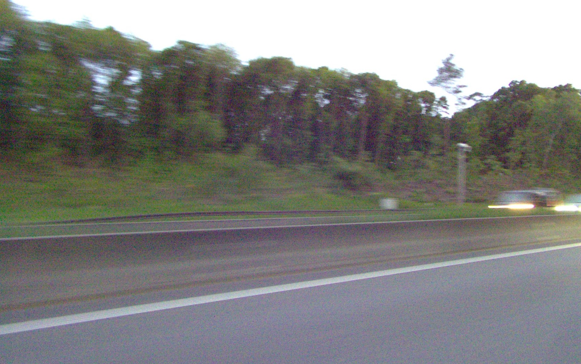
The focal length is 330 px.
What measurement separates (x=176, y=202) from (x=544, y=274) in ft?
84.5

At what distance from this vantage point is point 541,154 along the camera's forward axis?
74.2 metres

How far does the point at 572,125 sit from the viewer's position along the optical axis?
74.0m

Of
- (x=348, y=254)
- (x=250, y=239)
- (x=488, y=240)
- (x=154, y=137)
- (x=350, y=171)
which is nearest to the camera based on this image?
(x=250, y=239)

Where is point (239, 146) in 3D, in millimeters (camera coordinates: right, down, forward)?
(-10631, -7125, 70551)

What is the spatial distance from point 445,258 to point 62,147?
63.1 metres

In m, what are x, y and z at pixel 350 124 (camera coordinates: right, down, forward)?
(14.07, -12.83, 77.83)

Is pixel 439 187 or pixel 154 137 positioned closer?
pixel 439 187

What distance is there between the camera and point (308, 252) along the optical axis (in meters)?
6.25

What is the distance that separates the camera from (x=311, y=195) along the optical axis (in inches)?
1379

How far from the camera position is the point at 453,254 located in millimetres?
7984

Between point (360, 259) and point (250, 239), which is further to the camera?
point (360, 259)

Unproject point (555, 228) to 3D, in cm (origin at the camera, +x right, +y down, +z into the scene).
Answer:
(915, 153, 1112)

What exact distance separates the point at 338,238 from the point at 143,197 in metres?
29.0

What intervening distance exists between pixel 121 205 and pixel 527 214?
88.9 feet

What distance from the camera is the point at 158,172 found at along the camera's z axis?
5433 cm

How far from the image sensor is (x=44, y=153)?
168 feet

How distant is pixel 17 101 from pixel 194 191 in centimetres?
3582

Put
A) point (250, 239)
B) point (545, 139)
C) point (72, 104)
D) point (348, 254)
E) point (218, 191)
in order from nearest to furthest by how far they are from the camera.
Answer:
point (250, 239)
point (348, 254)
point (218, 191)
point (72, 104)
point (545, 139)

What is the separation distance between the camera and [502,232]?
952 cm

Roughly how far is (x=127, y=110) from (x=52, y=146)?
40.7ft

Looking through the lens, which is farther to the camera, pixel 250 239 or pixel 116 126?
pixel 116 126

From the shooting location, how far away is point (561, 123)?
70271mm
